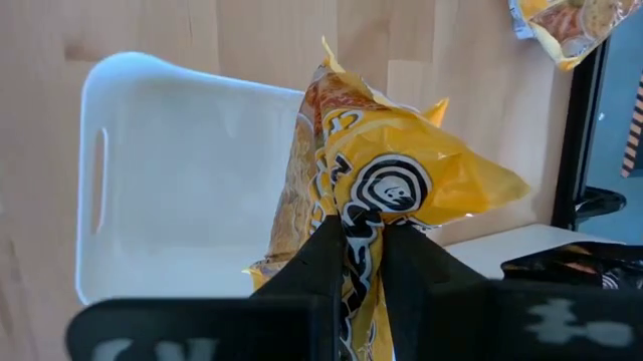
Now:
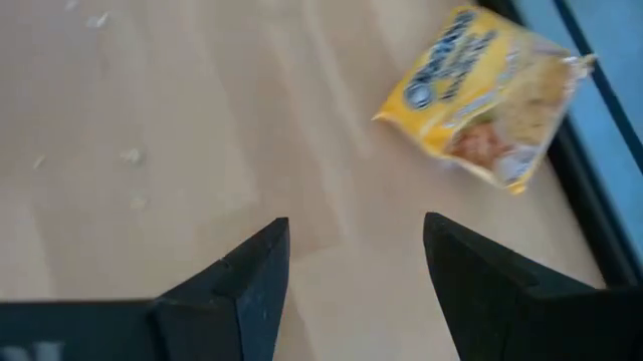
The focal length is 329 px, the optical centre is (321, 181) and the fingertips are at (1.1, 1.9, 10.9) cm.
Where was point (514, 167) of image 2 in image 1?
[577, 48]
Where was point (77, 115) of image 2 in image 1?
out of view
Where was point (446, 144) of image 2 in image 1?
[536, 15]
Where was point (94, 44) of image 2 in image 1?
out of view
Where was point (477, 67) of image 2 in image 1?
out of view
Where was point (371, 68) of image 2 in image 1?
out of view
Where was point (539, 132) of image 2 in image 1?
[601, 30]
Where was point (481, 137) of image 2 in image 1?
[567, 17]
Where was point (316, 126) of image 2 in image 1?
out of view
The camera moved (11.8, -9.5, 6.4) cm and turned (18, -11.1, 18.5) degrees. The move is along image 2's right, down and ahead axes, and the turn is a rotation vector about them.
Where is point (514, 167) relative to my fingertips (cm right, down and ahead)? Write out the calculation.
Same point in image 1: (577, 48)
Lens distortion: small
With the camera's turn undone = (577, 48) rotated by (-18, 11.1, -18.5) degrees = (611, 59)
Disparity in y = 59 − 167 = -108 px
Pixels from centre = 59 − 181 = -122 px
Depth = (focal length × move down − pixels from centre × move ahead) / disparity = (329 × (-9.5) − (-122) × 6.4) / (-108) = (-3125.5 − (-780.8)) / (-108) = -2344.7 / (-108) = 21.7 cm
Right of the camera = (x − centre x) × depth / focal length = (514 − 321) × 21.7 / 329 = 12.7 cm
Down from the camera = (y − centre y) × depth / focal length = (167 − 181) × 21.7 / 329 = -0.9 cm
Offset = (right, down, depth) − fingertips = (12.7, -0.9, 21.7) − (1.1, 1.9, 10.9) = (11.6, -2.8, 10.8) cm
Is that point where the fingertips would close? no
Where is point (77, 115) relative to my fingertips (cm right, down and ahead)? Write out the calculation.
Same point in image 1: out of view, so can't triangulate
Estimated depth ≈ 22.4 cm
Right of the camera ≈ -16.8 cm
Down from the camera ≈ -4.5 cm
Offset = (right, down, depth) − fingertips = (-16.8, -4.5, 22.4) − (1.1, 1.9, 10.9) = (-17.9, -6.4, 11.5) cm
Is that point where the fingertips would close? no
